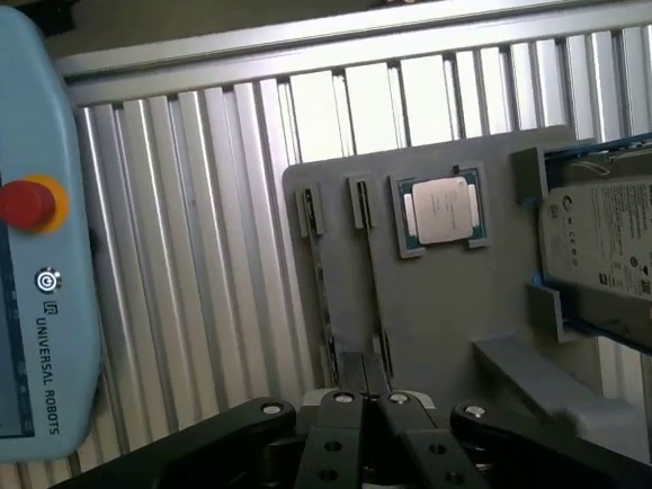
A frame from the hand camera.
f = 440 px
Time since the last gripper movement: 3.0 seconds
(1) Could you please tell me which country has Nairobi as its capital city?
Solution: Nairobi is the capital city of Kenya.
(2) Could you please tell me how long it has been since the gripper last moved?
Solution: It has been 3.0 seconds since the gripper last moved.
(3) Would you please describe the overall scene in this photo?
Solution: A robot gripper reaches over a grey fixture plate on a ribbed metal work surface. The fixture holds several computer parts, and a light-blue Universal Robots control device lies on the left.
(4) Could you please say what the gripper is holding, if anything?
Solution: Nothing that can be clearly seen
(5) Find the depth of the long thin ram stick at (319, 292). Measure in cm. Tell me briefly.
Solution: Depth: 31.7 cm.
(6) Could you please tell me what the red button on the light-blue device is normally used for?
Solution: Emergency stopping the robot
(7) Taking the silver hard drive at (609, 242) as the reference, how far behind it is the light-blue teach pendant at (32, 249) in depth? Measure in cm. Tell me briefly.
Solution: Looks like 4.6 cm.
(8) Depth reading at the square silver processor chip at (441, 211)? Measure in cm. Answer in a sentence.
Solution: I'd say 29.9 cm.
